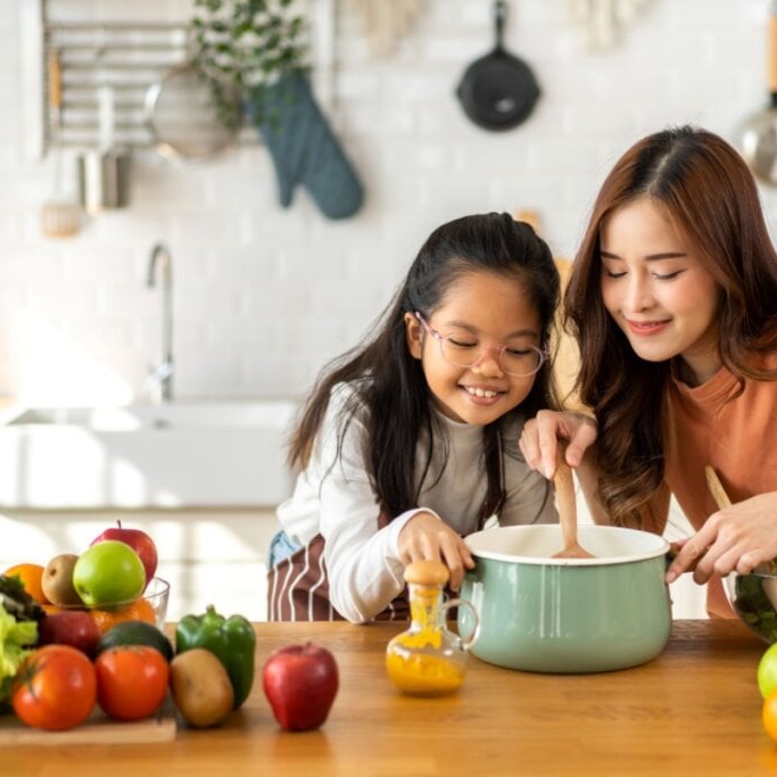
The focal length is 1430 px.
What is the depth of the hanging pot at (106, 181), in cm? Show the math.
Edges: (98, 149), (98, 212)
Actual size ~ 16.8 cm
Size in the image = 212 - 149 = 63 px
Depth = focal length * actual size / size in the image = 1430 * 16.8 / 63 = 381.3 cm
